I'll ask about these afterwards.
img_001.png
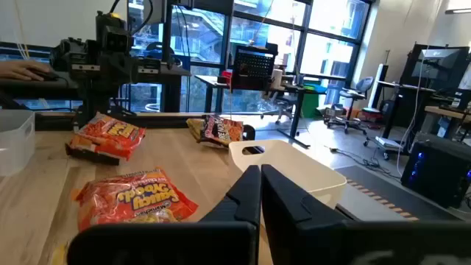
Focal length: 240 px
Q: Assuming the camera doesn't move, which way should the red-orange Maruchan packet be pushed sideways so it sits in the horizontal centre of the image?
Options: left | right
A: right
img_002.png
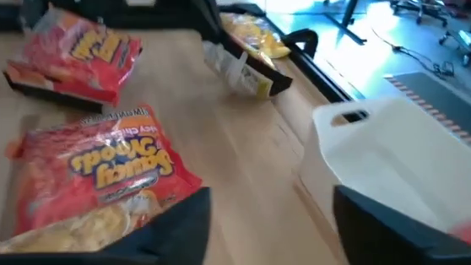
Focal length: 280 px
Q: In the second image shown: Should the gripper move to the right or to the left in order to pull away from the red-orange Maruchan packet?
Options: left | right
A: right
